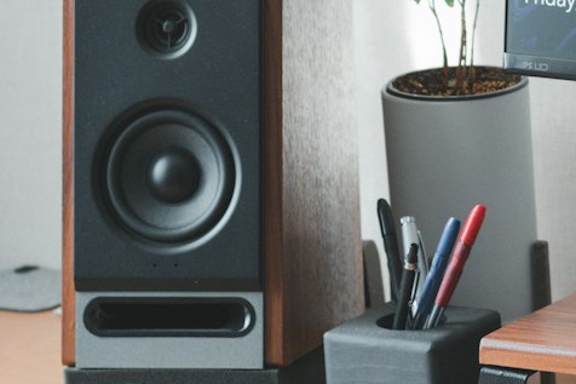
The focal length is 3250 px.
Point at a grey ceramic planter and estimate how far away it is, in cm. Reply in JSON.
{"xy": [467, 177], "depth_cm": 221.9}
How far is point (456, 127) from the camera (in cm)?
221.4
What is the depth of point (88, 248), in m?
2.132
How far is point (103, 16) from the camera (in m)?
2.139
